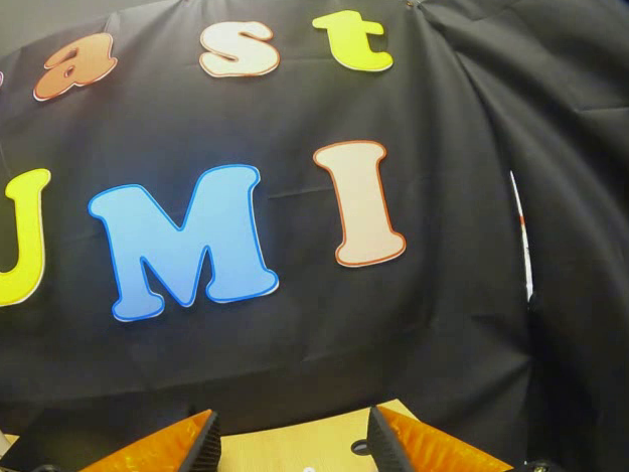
**Would you say point 387,378 or point 31,198 is farther from the camera?**
point 387,378

**Which is further off, point 442,137 or point 238,255?**
point 442,137

**What distance is point 295,281 from the camera at in inches? A rough figure will do. Digits only.**
24

**Length of the straight line joining point 387,378 and point 442,137 in inches? A rough figure will do. Digits only.**
25

**How far does point 307,54 lie from the point of view of this shot in inches? A rough figure will do. Digits only.**
26

